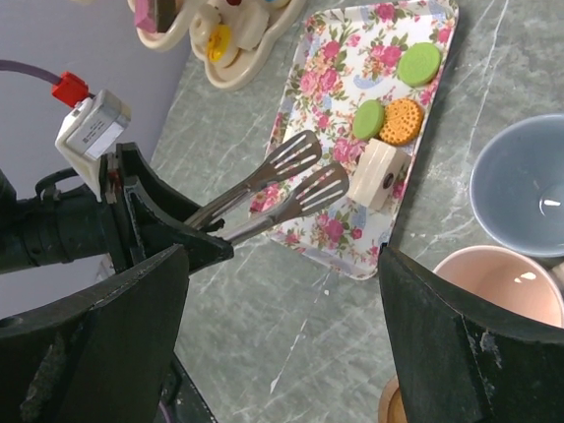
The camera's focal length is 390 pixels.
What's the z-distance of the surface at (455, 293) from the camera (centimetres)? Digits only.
9.3
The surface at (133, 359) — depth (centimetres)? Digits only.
10.1
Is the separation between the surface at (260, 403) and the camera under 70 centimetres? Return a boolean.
true
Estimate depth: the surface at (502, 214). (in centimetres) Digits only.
25.1
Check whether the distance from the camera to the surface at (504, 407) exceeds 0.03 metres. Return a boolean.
true
